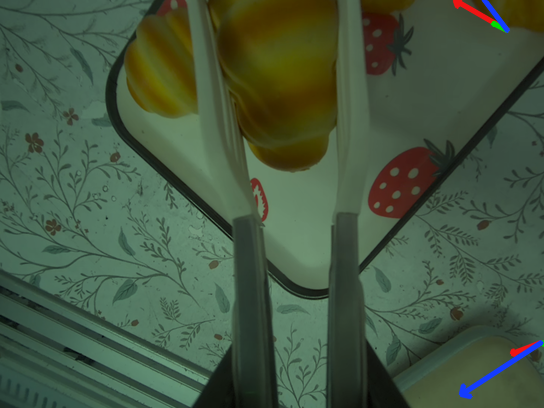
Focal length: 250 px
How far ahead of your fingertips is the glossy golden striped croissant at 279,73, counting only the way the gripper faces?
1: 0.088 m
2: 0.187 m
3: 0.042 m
3

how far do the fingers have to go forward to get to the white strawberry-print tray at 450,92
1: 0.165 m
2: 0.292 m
1

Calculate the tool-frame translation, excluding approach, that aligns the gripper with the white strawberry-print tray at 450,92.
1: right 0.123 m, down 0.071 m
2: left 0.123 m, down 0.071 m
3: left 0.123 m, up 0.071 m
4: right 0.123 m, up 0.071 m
4

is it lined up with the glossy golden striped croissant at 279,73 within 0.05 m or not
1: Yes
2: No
2

